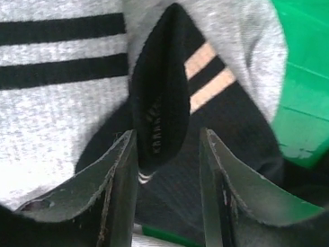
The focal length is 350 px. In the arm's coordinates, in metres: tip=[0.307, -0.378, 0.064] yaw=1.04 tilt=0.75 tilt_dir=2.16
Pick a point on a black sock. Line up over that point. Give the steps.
Black sock: at (163, 77)
Spot straight below the gripper: (163, 135)
Gap right in the picture ≈ 0.006 m
Gap up in the picture ≈ 0.023 m
Picture right, in the arm's axes = (cos(yaw), sin(yaw)) = (cos(1.04), sin(1.04)) = (0.506, 0.862)
Picture up, in the arm's axes = (-sin(yaw), cos(yaw)) = (-0.862, 0.506)
Move = gap right · picture right + gap up · picture up = 0.006 · (0.506, 0.862) + 0.023 · (-0.862, 0.506) = (-0.017, 0.017) m
New position = tip + move = (0.307, -0.378) + (-0.017, 0.017) = (0.290, -0.361) m
Distance to move = √((-0.017)² + 0.017²) = 0.024 m
Lined up before the move (within 0.02 m)? 0.024 ≥ 0.02, so no
